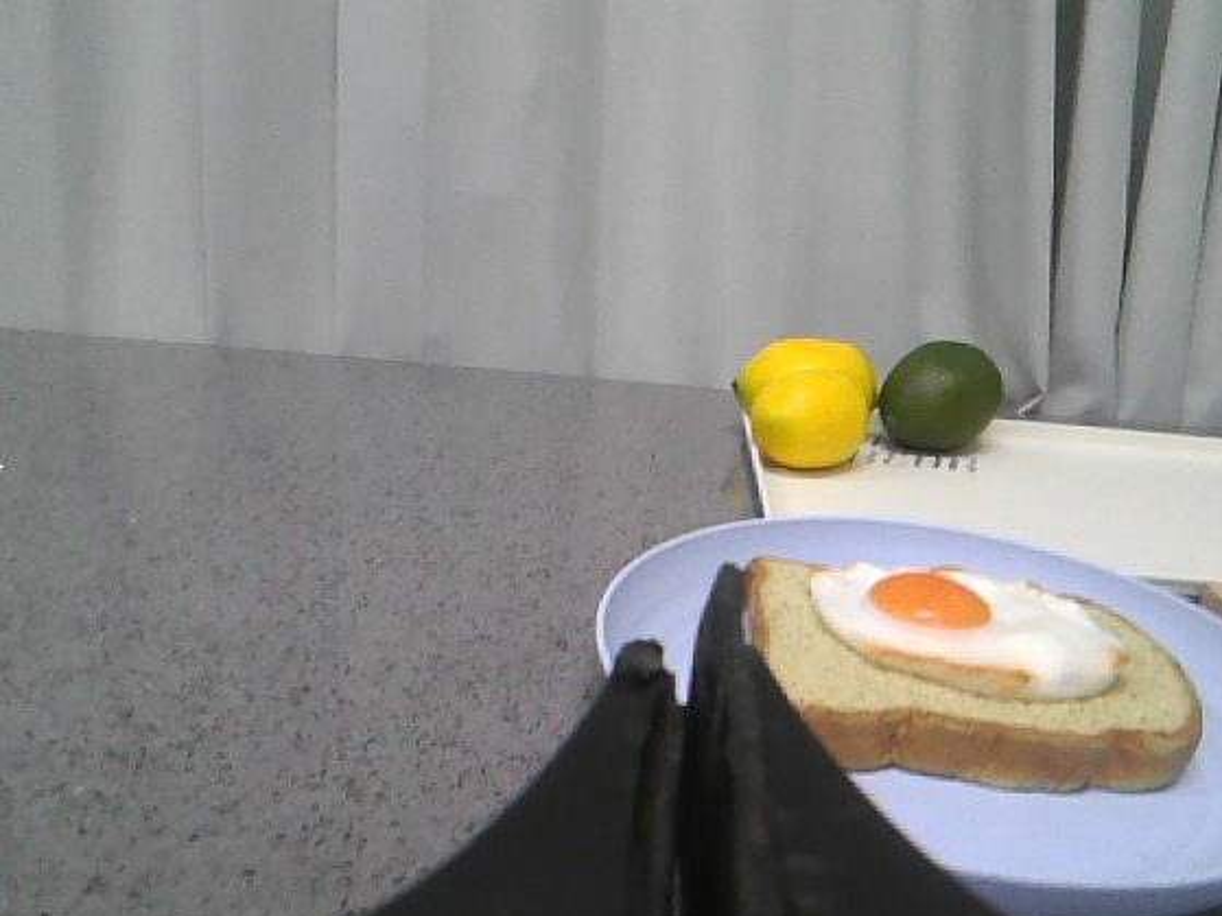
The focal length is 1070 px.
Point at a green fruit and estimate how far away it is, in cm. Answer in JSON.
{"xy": [941, 394], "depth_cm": 63.8}
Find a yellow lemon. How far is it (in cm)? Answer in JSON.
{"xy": [809, 414], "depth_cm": 58.1}
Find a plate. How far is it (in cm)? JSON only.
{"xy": [1089, 858], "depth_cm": 29.0}
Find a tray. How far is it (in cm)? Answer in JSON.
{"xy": [1177, 512], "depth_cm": 59.5}
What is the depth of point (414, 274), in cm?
75.5
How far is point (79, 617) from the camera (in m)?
0.374
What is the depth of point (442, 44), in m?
0.707
